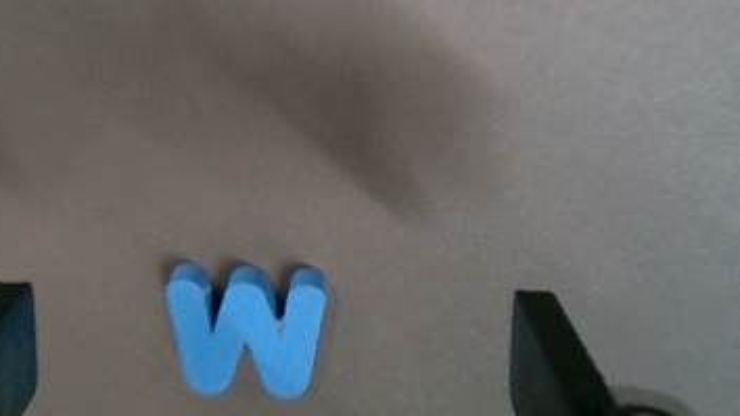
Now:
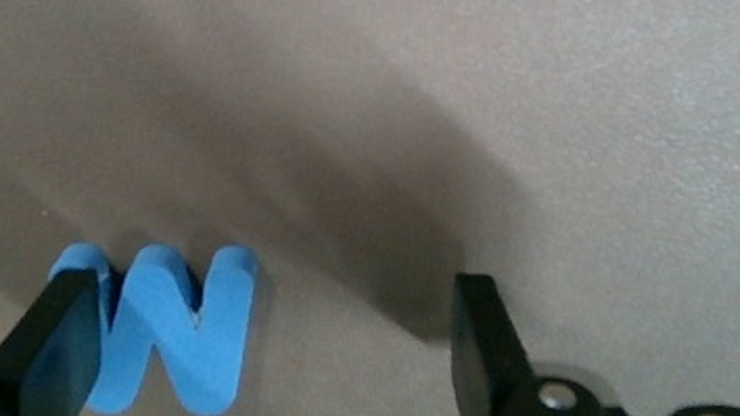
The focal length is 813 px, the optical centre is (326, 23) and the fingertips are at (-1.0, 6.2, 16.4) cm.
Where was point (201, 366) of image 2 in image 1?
[282, 360]
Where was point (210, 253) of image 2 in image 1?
[289, 274]
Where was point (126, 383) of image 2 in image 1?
[224, 371]
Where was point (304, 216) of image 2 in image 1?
[368, 236]
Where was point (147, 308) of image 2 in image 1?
[241, 315]
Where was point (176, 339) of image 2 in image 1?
[263, 339]
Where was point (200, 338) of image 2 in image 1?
[282, 339]
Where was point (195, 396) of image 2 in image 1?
[277, 383]
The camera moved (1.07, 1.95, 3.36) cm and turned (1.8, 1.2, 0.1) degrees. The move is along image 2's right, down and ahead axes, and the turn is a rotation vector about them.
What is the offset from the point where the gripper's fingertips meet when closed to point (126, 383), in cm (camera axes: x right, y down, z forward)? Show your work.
Same point in image 1: (224, 371)
Lens distortion: small
Corrected for the turn = (224, 371) rotated by (-1.8, -1.2, -0.1) degrees = (206, 403)
Disparity in x = 206 - 126 = 80 px
Pixels from centre = 206 - 326 = -120 px
Depth = (focal length × move right - pixels from centre × move ahead) / disparity = (813 × 1.07 - (-120) × 3.36) / 80 = (869.91 - (-403.2)) / 80 = 1273.11 / 80 = 15.9 cm
Right of the camera = (x - centre x) × depth / focal length = (126 - 326) × 15.9 / 813 = -3.9 cm
Down from the camera = (y - centre y) × depth / focal length = (383 - 23) × 15.9 / 813 = 7.0 cm
From the fingertips = (right, down, depth) - fingertips = (-3.9, 7.0, 15.9) - (-1.0, 6.2, 16.4) = (-2.9, 0.8, -0.5) cm
If I closed now, would that point be between the fingertips? maybe
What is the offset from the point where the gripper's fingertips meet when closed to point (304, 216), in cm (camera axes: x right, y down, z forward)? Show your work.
Same point in image 1: (368, 236)
Lens distortion: small
Corrected for the turn = (368, 236) rotated by (-1.8, -1.2, -0.1) degrees = (352, 263)
Disparity in x = 352 - 304 = 48 px
Pixels from centre = 352 - 326 = 26 px
Depth = (focal length × move right - pixels from centre × move ahead) / disparity = (813 × 1.07 - 26 × 3.36) / 48 = (869.91 - 87.36) / 48 = 782.55 / 48 = 16.3 cm
Right of the camera = (x - centre x) × depth / focal length = (304 - 326) × 16.3 / 813 = -0.4 cm
Down from the camera = (y - centre y) × depth / focal length = (216 - 23) × 16.3 / 813 = 3.9 cm
From the fingertips = (right, down, depth) - fingertips = (-0.4, 3.9, 16.3) - (-1.0, 6.2, 16.4) = (0.6, -2.3, -0.1) cm
If I closed now, would that point be between the fingertips? no
